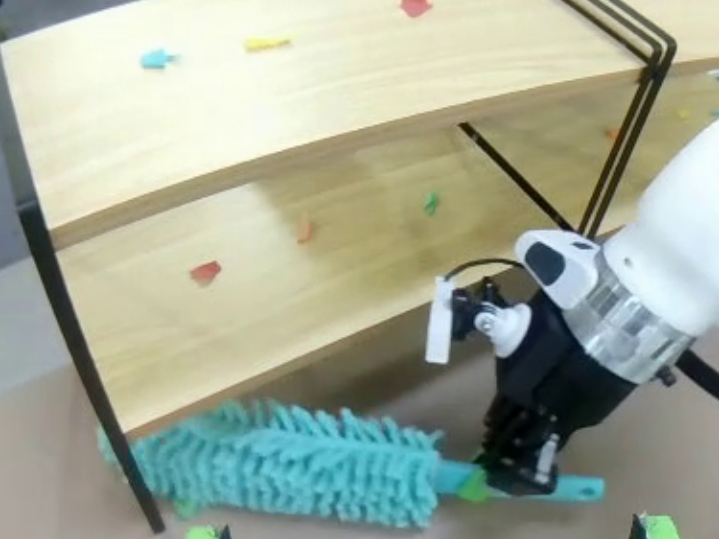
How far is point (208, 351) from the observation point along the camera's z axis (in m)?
0.479

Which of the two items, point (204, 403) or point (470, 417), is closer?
point (204, 403)

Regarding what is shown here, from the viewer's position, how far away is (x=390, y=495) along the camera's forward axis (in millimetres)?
521

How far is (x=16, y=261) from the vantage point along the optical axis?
1.733 meters

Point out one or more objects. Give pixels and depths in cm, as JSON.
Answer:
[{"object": "teal duster", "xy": [301, 463], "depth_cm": 52.9}, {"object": "shelves", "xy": [453, 75], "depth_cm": 40.1}]

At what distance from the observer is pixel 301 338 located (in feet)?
1.613

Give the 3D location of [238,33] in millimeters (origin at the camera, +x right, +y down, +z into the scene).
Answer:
(-77, -148, 417)

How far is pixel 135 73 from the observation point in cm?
38.2

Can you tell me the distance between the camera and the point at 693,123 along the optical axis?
734 millimetres

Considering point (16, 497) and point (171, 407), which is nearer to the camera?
point (171, 407)

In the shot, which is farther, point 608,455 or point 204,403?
point 608,455

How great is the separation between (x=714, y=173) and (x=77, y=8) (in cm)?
287.6

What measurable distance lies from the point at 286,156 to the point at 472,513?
0.377 m

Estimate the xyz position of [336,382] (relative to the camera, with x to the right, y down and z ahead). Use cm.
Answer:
(-2.3, 10.7, 65.7)

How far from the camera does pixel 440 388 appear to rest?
660 millimetres

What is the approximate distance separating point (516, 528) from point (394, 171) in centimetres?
33.6

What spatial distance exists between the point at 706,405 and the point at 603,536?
0.683ft

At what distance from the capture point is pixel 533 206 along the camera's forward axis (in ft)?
1.994
